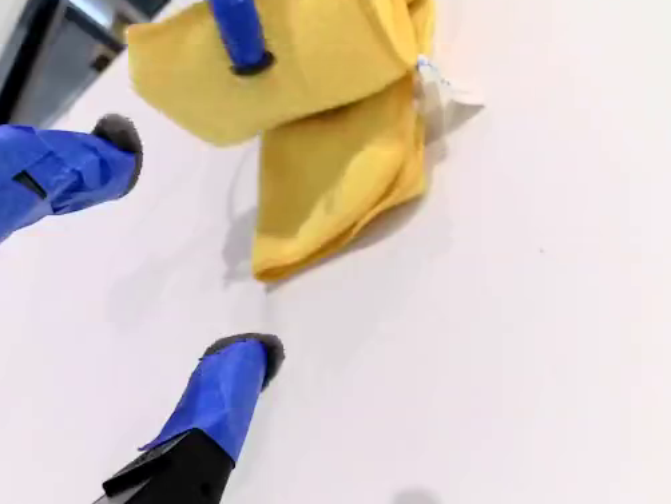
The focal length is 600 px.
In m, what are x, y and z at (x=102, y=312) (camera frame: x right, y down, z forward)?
(-0.167, 0.043, 0.425)

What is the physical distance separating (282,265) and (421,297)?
0.083 meters

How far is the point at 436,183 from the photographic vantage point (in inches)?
10.87

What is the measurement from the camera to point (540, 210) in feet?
0.779

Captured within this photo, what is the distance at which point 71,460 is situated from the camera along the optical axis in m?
0.373

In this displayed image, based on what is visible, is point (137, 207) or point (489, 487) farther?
point (137, 207)

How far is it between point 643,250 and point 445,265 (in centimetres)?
7.3

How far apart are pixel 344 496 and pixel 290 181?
160mm

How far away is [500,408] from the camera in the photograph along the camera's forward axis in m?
0.214

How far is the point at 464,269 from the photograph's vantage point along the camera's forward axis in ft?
0.810

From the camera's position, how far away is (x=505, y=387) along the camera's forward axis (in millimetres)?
216

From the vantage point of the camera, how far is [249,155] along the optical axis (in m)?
0.379

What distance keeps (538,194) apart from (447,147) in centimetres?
5.5

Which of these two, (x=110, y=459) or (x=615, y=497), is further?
(x=110, y=459)

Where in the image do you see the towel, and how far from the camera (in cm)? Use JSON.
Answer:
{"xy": [326, 161], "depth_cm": 30.7}

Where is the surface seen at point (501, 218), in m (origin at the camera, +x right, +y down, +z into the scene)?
(0.066, -0.013, 0.246)

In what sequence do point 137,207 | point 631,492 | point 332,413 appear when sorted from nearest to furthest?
1. point 631,492
2. point 332,413
3. point 137,207

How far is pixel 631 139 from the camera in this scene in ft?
0.747
